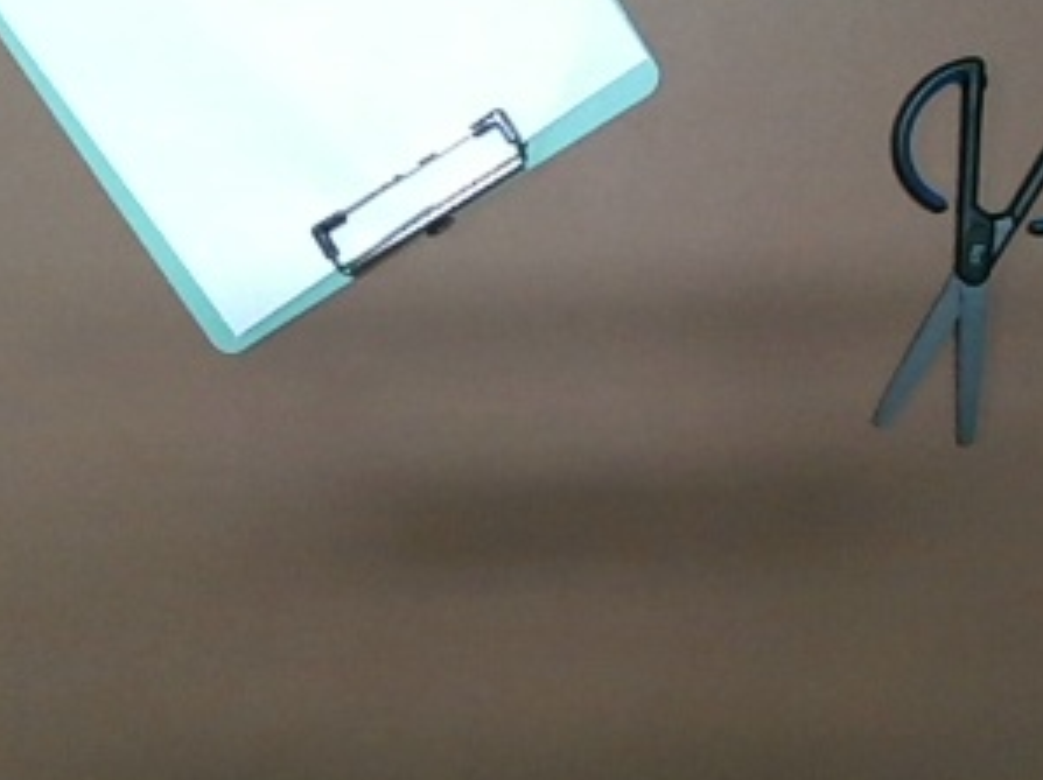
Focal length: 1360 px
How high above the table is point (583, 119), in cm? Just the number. 0.0
